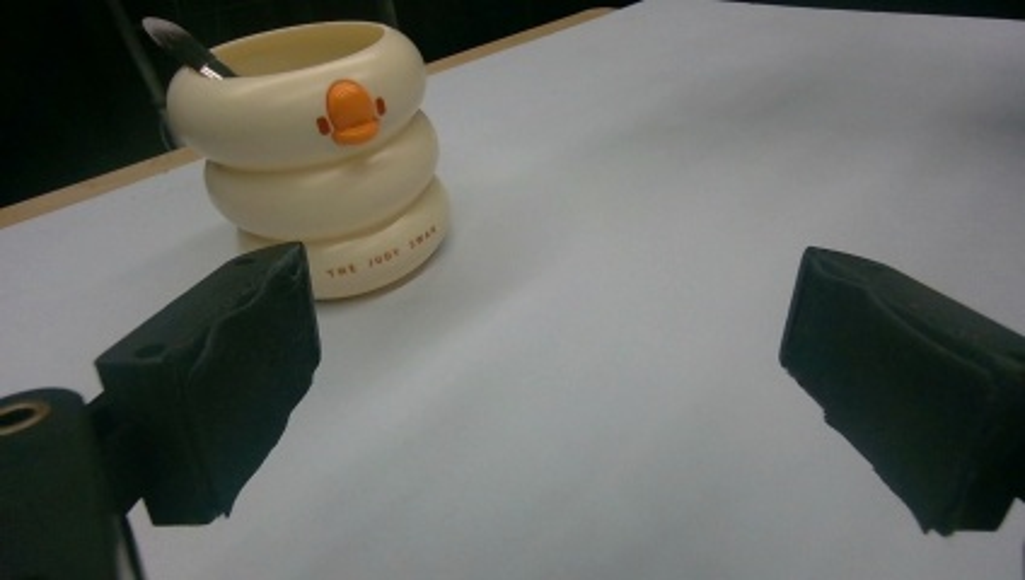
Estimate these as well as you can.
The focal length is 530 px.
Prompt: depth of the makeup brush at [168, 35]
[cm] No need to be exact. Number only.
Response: 20

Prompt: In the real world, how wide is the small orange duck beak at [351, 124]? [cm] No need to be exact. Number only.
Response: 2

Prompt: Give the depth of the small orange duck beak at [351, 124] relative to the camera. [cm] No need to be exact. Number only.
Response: 19

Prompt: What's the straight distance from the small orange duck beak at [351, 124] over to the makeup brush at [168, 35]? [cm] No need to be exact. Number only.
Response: 8

